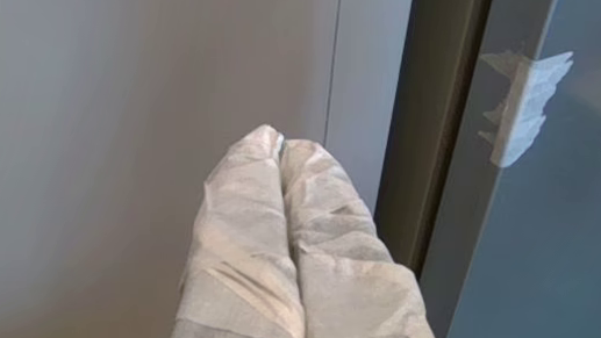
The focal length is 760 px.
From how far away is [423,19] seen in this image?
0.604 meters

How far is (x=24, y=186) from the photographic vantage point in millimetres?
417

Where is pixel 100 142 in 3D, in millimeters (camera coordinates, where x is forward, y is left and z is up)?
(440, 119, 16)

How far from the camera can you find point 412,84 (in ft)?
2.096

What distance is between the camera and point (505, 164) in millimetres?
598

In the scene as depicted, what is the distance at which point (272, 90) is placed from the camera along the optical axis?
0.517 metres

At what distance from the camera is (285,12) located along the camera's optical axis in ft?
1.589

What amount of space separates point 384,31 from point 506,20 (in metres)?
0.084

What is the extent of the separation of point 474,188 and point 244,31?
260 mm

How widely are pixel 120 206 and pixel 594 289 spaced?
0.620 m

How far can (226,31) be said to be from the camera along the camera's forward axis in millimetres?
460

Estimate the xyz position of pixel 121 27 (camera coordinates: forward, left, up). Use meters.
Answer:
(0.405, 0.098, 0.077)

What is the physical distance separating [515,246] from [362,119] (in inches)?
7.98

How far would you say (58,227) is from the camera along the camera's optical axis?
0.452m

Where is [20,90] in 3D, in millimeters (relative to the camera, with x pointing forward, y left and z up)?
(382, 146, 41)

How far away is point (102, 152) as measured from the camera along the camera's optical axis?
1.458 feet

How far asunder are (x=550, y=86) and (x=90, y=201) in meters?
0.338

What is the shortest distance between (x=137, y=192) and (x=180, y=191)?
3.7cm
